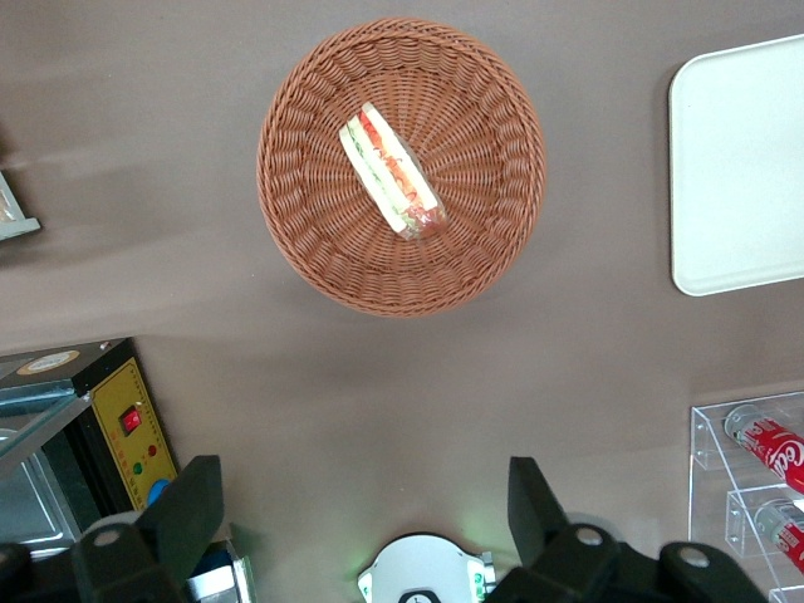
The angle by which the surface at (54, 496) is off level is 6°.
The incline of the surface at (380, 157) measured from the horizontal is 43°.
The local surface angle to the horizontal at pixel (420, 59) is 65°.
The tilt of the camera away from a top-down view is 18°.
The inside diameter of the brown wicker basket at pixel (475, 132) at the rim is 11 in.
